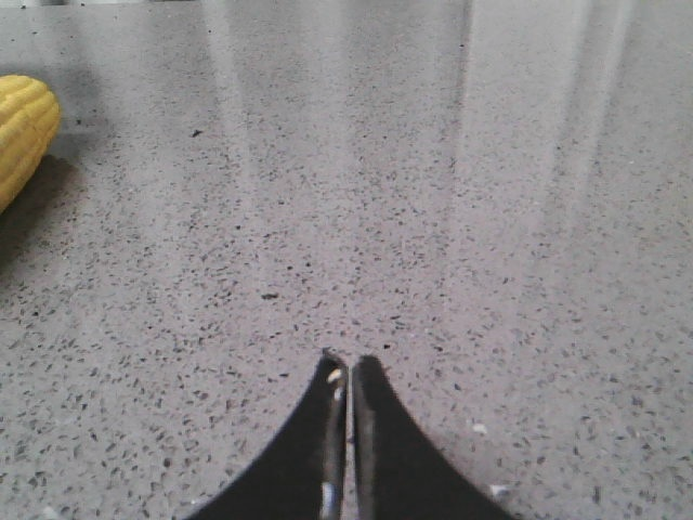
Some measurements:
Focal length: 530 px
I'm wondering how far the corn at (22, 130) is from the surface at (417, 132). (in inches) Roughly 8 inches in a straight line.
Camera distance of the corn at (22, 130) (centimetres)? Roughly 25 centimetres.
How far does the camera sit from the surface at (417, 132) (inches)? It's roughly 12 inches from the lens.
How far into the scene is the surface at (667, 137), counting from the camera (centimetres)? Its depth is about 30 centimetres.
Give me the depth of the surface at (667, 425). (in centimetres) Depth: 15 centimetres.
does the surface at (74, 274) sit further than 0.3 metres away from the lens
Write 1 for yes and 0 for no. 0
